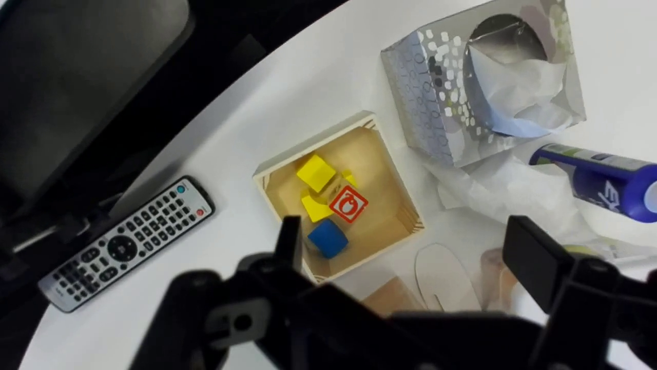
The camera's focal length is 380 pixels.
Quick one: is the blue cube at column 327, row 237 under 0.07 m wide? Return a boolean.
true

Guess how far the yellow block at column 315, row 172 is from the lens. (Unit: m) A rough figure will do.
0.37 m

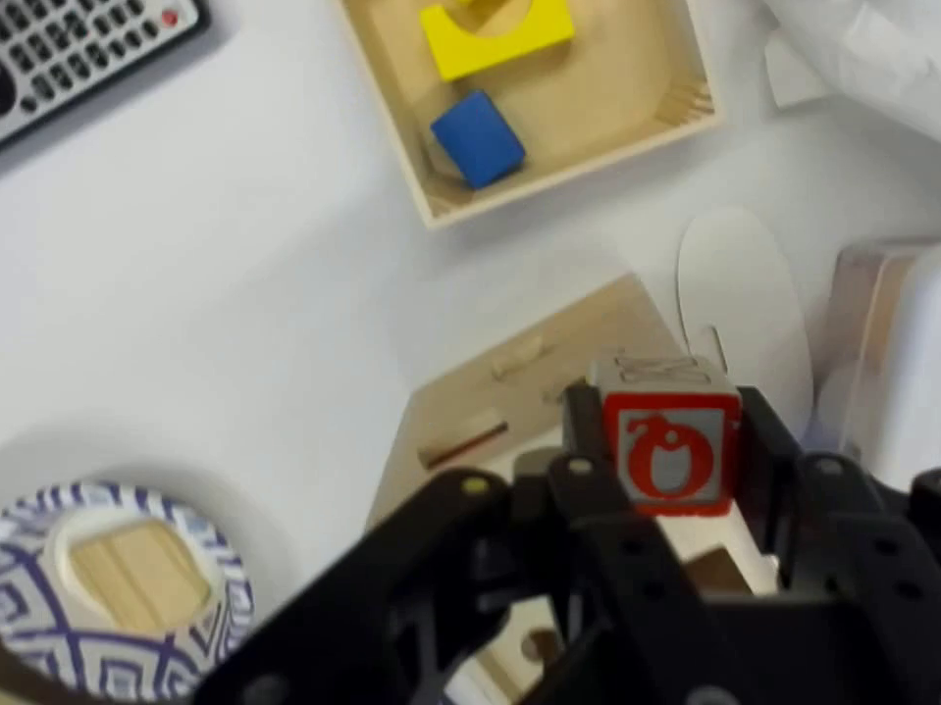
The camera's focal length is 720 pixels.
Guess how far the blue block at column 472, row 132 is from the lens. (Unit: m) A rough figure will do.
0.31 m

